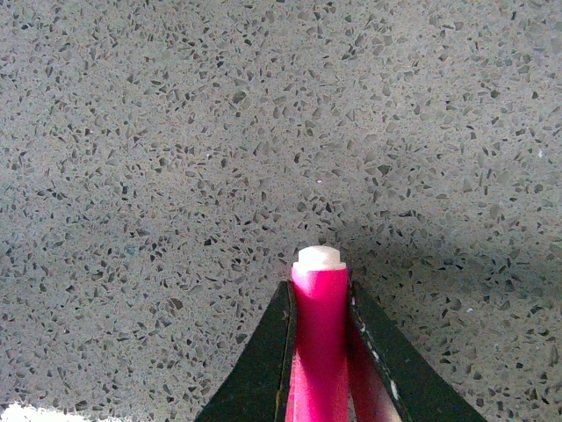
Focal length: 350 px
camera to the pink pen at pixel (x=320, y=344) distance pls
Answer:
0.087 meters
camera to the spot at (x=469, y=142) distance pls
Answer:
0.100 meters
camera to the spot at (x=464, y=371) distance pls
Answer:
0.097 meters
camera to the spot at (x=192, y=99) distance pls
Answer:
0.116 meters
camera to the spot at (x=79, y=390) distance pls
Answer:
0.118 meters
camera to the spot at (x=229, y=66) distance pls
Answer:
0.114 meters
